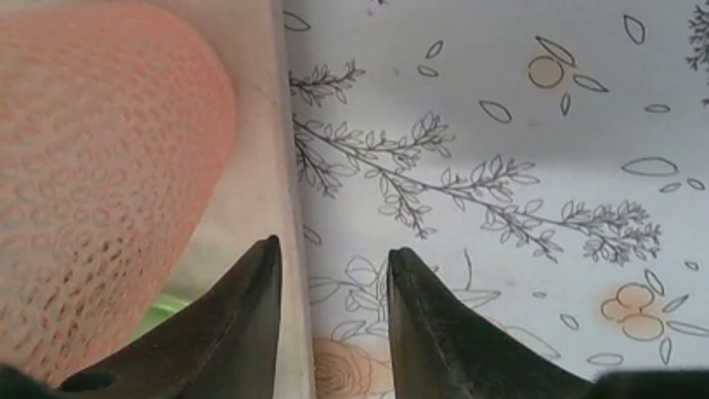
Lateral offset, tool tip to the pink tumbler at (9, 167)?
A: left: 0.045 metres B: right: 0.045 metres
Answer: A
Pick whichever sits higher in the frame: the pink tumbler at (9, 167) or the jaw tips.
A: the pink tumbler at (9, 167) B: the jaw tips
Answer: A
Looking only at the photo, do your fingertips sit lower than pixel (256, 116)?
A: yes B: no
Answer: A
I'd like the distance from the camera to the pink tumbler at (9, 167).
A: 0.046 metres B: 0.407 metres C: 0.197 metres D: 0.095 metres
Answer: D
